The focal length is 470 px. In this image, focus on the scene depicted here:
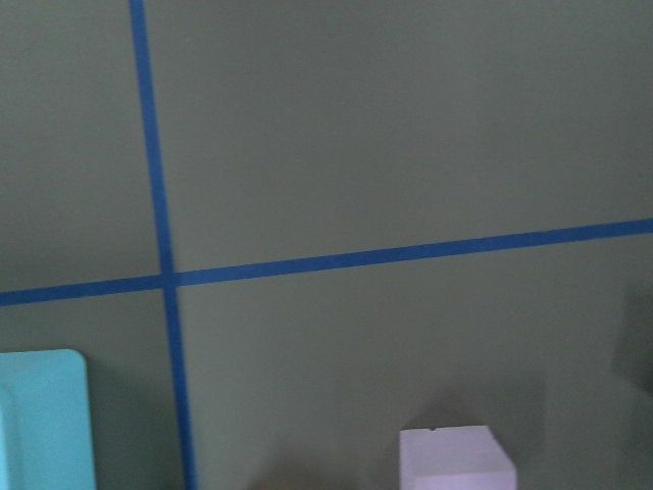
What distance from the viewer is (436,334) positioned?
13.59 inches

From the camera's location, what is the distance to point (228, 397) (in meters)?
0.35

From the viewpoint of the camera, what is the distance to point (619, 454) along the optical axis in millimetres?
352

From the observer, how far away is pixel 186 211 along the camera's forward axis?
33.8cm

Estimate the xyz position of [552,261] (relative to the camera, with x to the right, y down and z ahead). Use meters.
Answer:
(0.162, 0.011, 0.340)

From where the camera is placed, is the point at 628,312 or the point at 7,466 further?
the point at 628,312

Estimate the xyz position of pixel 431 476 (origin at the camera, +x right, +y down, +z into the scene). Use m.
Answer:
(0.064, 0.141, 0.291)

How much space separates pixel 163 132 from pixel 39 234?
0.384 ft

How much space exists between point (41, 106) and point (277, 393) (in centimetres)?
26.5

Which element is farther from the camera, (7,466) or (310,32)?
(310,32)

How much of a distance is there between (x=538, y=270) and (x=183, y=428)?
28.5 centimetres

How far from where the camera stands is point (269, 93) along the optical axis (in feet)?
1.09

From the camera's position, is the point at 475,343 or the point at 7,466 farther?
the point at 475,343

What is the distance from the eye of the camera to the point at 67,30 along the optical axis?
0.33m

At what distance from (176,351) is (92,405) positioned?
7.6 cm

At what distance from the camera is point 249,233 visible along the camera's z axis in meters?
0.34

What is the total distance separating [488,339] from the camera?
345 millimetres

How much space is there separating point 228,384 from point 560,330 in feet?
0.81

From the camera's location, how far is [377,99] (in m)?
0.33

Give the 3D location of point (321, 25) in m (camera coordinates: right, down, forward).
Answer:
(-0.003, -0.154, 0.328)

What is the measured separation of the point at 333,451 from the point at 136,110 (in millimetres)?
285
